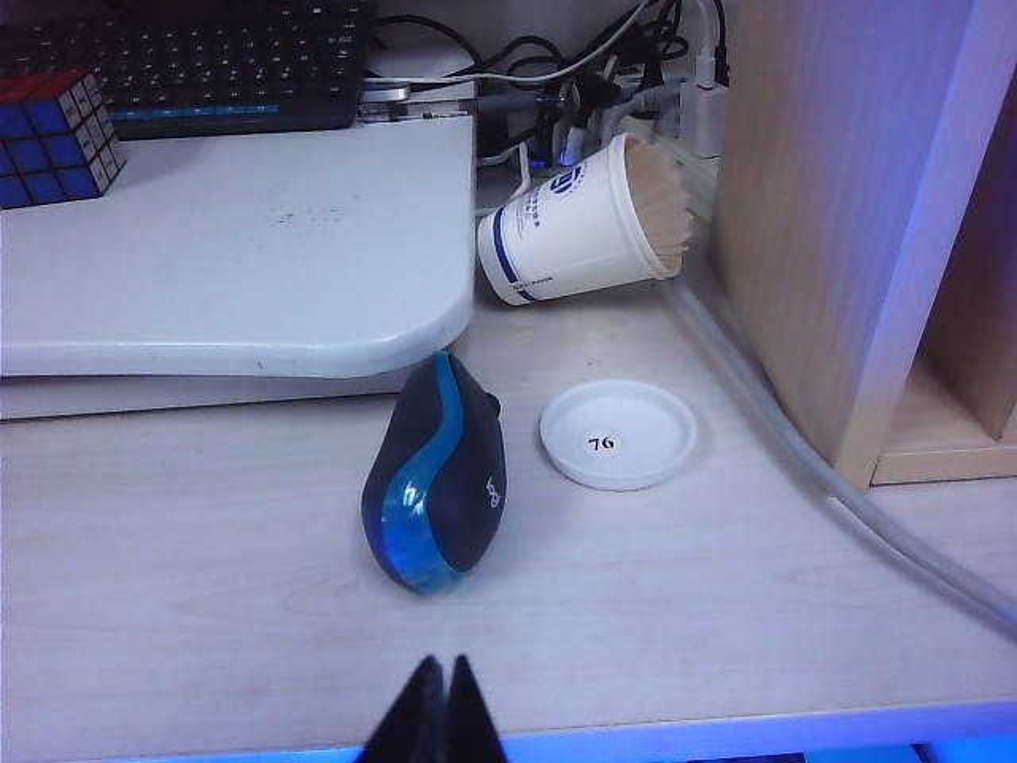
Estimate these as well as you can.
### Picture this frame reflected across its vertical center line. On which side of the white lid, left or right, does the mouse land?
Right.

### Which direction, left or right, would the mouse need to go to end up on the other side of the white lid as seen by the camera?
Right.

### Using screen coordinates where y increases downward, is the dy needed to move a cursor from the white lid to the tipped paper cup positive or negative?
Negative.

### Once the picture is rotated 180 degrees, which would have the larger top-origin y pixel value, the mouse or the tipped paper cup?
The tipped paper cup.

